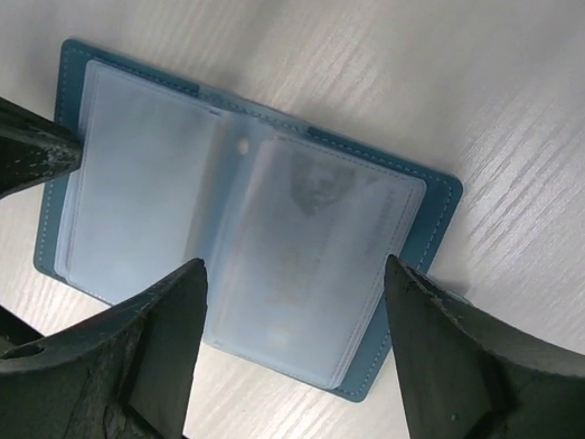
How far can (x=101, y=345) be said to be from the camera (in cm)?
7.7

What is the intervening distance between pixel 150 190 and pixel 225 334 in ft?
0.226

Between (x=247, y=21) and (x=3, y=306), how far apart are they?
0.607 feet

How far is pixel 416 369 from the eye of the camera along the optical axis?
0.110 metres

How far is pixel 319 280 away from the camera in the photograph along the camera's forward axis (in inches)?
6.79

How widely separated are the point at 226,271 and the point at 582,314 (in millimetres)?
132

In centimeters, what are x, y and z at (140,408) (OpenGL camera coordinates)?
(-3.0, -3.7, -8.8)

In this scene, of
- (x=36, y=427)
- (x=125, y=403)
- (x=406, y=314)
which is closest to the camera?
(x=36, y=427)

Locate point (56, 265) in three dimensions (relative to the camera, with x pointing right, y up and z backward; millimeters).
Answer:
(-105, -21, -198)

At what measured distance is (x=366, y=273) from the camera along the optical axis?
0.549 ft

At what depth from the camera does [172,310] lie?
4.27 inches

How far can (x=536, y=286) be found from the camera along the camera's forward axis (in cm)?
15.3

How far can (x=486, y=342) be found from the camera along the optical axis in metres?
0.080

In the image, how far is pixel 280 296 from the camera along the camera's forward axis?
0.178 meters

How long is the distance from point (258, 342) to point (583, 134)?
0.144 m

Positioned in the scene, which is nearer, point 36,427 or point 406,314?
point 36,427

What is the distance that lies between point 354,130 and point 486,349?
0.309 ft

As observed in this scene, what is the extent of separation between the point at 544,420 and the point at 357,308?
12.0cm

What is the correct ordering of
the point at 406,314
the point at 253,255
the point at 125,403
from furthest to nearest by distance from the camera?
the point at 253,255 > the point at 406,314 > the point at 125,403

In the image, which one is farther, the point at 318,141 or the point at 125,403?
the point at 318,141

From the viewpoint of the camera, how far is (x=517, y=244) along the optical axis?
150 mm

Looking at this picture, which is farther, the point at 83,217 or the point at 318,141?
the point at 83,217

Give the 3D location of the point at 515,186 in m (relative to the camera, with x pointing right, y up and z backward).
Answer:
(0.075, 0.011, -0.144)
